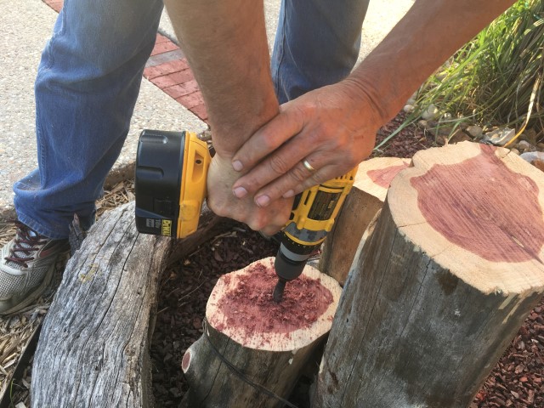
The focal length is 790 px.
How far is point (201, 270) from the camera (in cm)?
130.3
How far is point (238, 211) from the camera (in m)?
0.915
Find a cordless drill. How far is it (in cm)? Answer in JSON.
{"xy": [187, 195], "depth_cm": 90.8}
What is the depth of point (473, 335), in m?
0.838
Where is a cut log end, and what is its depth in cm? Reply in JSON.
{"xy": [269, 317], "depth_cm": 103.5}
